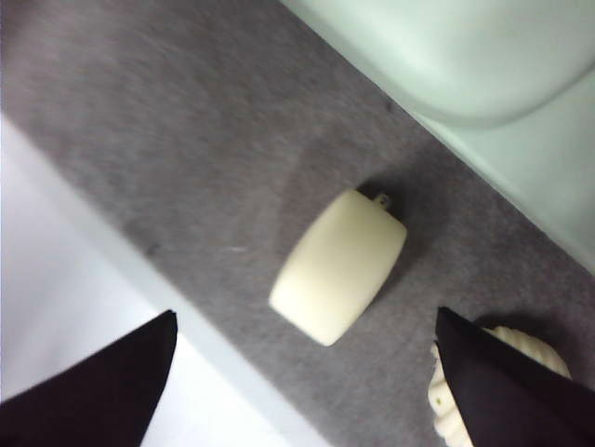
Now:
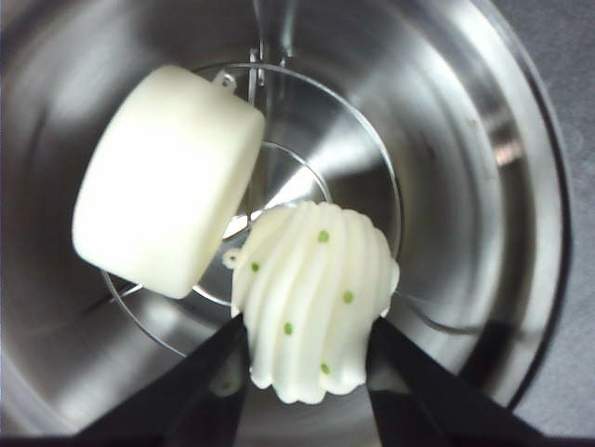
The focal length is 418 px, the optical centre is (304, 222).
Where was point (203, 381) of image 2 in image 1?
on the gripper
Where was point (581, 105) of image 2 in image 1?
out of view
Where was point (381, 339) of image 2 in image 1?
on the gripper
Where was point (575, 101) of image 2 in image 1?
out of view
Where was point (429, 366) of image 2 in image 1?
on the gripper
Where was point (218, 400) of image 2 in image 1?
on the gripper
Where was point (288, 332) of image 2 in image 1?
out of view
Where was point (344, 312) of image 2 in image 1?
out of view
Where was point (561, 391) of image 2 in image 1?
out of view
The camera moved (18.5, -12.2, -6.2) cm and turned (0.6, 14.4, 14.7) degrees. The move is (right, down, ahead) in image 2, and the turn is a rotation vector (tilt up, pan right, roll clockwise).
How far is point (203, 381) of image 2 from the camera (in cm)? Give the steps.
In image 1: it moves with the camera, so can't triangulate
Depth ~ 8.2 cm
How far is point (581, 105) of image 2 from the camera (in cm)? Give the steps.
In image 1: out of view, so can't triangulate
Depth ~ 22.5 cm
